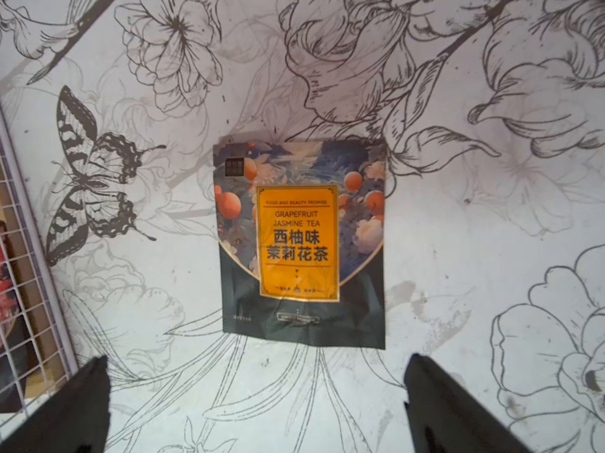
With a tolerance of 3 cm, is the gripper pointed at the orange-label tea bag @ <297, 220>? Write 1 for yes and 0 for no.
1
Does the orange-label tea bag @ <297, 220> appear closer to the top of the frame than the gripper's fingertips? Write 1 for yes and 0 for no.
1
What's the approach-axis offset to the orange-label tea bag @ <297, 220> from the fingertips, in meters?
0.071 m
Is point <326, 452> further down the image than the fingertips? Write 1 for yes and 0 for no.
1
